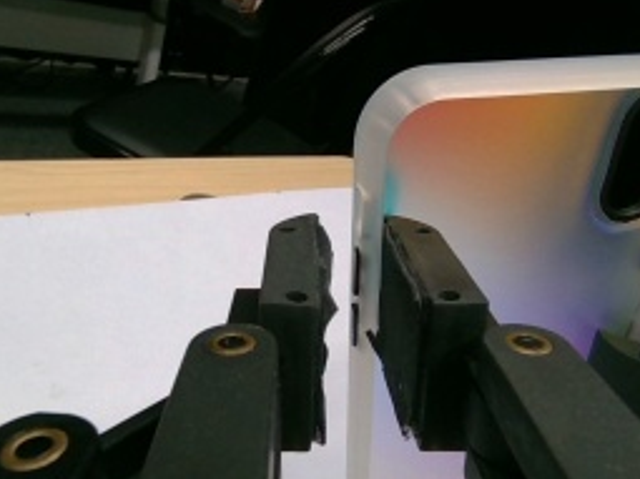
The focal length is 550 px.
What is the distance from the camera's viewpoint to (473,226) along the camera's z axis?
0.381ft

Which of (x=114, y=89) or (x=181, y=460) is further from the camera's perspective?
(x=114, y=89)

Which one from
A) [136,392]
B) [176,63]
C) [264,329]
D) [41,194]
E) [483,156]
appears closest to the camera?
[264,329]

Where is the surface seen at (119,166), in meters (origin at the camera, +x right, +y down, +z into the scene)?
(-0.171, -0.062, 0.463)

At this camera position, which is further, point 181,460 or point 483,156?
point 483,156

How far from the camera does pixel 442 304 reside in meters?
0.079

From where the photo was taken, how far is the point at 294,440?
85 millimetres

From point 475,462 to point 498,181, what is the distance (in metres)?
0.057

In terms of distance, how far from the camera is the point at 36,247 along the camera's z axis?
325 mm

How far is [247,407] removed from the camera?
0.062 metres

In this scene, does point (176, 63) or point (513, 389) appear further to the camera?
point (176, 63)

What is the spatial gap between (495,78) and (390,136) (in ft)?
0.070

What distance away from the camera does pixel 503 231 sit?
0.395 feet

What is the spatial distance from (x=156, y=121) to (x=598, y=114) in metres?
0.942

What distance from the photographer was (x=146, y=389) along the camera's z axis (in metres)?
0.269

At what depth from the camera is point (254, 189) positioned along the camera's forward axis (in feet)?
1.656

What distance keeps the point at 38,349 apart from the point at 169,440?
9.70 inches

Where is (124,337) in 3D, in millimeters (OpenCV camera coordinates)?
(-106, 53, 291)

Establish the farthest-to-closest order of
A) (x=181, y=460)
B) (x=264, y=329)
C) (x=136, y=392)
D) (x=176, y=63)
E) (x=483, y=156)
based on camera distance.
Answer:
(x=176, y=63) → (x=136, y=392) → (x=483, y=156) → (x=264, y=329) → (x=181, y=460)

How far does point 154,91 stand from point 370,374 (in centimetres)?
105.9

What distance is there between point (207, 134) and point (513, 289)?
92.7 centimetres

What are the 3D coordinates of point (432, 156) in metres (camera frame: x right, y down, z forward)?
(0.022, -0.016, 0.108)

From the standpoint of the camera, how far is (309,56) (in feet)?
2.400
